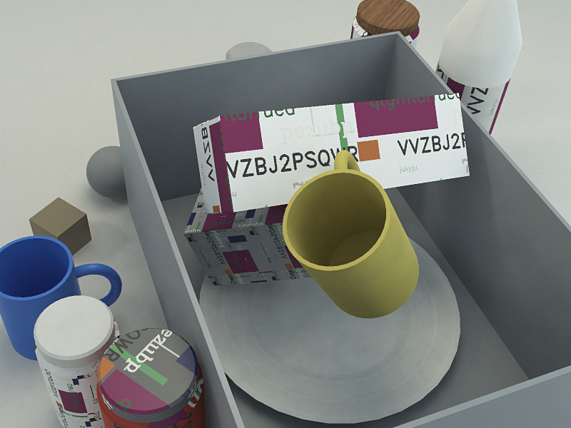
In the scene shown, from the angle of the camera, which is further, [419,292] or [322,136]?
[419,292]

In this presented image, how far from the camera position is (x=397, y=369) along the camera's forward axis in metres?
0.640

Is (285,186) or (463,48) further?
(463,48)

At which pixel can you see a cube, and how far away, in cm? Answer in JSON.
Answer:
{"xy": [62, 225], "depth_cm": 69.9}

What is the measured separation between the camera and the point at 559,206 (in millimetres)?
818

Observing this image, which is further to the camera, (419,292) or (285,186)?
(419,292)

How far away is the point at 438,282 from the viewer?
70.6 centimetres

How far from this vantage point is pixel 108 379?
1.568 ft

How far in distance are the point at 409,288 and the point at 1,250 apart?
0.345m

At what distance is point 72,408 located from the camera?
1.806 ft

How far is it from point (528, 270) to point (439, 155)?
12.7 cm

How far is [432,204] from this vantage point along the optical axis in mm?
748

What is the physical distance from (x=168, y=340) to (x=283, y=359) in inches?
6.73

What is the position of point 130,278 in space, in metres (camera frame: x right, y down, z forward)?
(-0.154, 0.064, 0.708)

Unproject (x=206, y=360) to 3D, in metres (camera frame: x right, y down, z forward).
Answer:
(-0.053, 0.099, 0.481)

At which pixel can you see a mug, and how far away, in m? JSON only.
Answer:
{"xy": [345, 233], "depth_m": 0.579}

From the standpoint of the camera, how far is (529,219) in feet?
1.958

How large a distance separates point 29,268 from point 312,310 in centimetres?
26.6

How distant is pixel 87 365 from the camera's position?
1.700 feet
